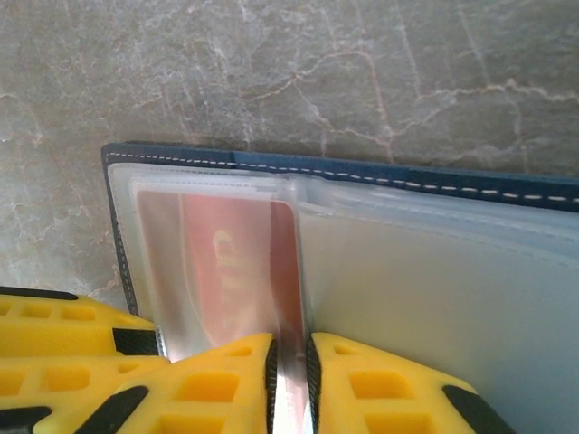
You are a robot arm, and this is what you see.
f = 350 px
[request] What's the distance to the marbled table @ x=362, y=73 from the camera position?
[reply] 6.9cm.
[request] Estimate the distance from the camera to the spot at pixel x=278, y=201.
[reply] 8.1cm.
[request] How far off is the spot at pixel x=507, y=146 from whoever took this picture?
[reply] 5.9cm.
